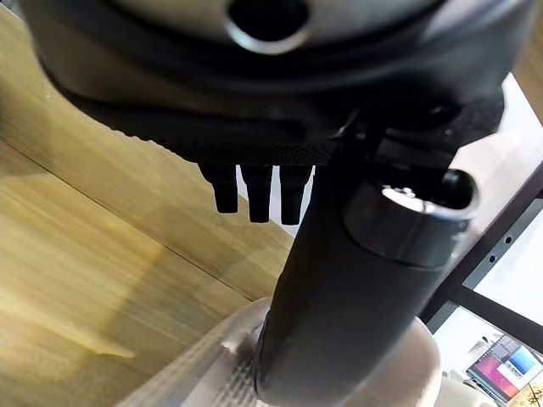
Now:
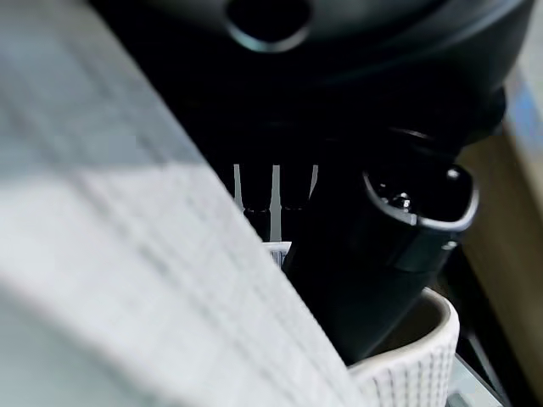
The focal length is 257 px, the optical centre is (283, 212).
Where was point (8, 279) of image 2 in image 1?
out of view
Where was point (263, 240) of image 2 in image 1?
out of view
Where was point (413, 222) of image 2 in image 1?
moved
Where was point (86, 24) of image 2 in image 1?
out of view
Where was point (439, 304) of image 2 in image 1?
on the gripper
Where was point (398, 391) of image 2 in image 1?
out of view
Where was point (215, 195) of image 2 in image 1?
moved
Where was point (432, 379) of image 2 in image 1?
out of view
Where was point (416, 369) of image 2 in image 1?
out of view
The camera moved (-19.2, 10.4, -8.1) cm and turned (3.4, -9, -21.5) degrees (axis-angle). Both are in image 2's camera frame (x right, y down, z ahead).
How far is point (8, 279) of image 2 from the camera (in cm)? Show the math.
In image 1: out of view, so can't triangulate
Depth ≈ 2.8 cm
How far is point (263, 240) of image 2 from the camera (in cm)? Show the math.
In image 1: out of view, so can't triangulate
Depth ≈ 12.9 cm
